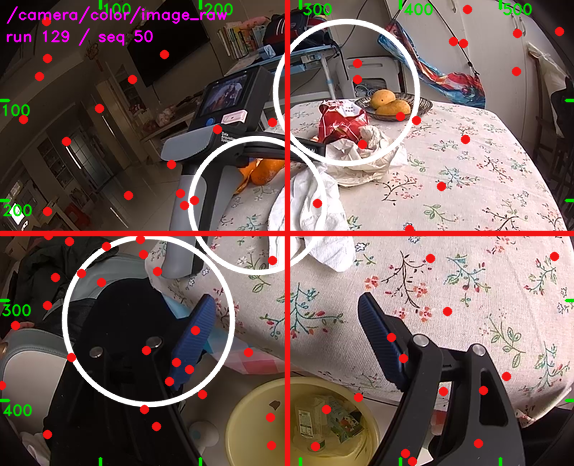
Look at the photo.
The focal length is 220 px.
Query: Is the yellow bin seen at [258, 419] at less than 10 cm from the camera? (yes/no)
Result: No.
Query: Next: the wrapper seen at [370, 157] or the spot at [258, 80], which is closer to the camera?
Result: spot at [258, 80]
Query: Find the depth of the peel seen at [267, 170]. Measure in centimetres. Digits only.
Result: 27.1
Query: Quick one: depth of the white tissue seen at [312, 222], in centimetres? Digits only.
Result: 18.4
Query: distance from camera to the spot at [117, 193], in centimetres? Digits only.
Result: 272.1
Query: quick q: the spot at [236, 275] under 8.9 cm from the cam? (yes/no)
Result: No.
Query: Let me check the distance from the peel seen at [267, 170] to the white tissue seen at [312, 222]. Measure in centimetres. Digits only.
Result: 12.3
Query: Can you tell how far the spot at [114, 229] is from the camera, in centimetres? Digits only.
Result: 177.5
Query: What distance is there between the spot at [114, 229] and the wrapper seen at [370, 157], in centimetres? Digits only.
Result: 244.9
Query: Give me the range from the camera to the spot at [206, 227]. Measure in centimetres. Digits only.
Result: 19.0
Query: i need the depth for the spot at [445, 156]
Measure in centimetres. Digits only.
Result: 20.9
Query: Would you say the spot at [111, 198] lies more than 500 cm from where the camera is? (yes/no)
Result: No.
